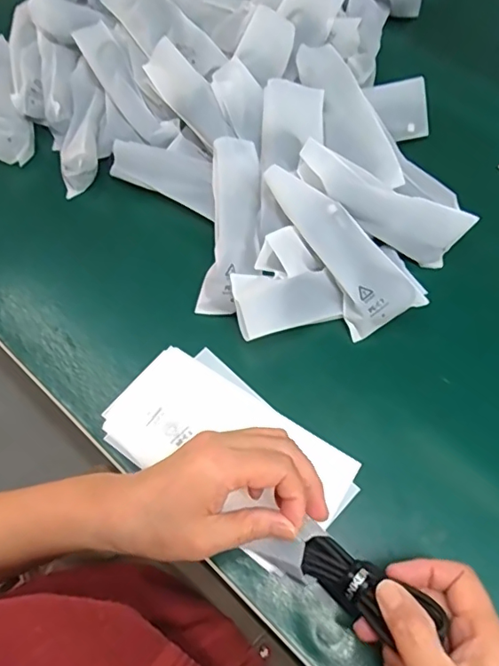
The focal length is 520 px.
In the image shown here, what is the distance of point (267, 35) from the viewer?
46.0 centimetres

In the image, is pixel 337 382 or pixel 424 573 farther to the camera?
pixel 337 382

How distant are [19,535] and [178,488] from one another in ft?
0.323

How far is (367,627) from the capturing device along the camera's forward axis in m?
0.306

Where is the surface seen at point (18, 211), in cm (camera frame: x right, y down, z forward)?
(-23.1, -12.1, 52.3)

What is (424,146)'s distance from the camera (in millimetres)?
503

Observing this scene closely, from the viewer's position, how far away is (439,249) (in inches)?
17.41

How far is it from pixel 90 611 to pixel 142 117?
0.422 metres

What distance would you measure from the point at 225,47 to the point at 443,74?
231 millimetres

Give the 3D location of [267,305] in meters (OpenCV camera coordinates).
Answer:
(0.014, -0.021, 0.407)

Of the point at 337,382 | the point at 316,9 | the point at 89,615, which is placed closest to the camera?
the point at 89,615

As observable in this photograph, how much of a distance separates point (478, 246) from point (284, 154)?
0.637 feet

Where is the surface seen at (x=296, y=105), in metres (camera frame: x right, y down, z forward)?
(0.040, -0.196, 0.449)

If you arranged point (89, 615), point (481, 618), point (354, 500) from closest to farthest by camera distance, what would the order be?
point (89, 615) < point (481, 618) < point (354, 500)

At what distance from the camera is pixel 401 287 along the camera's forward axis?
0.405 m

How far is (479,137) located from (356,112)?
0.465ft

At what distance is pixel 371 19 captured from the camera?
559 mm

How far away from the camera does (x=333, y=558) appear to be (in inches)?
12.26

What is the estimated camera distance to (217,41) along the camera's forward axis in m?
0.499

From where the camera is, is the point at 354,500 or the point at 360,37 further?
the point at 360,37

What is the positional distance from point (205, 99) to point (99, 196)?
0.479ft

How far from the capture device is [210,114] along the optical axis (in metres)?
0.453

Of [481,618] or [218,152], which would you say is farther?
[218,152]
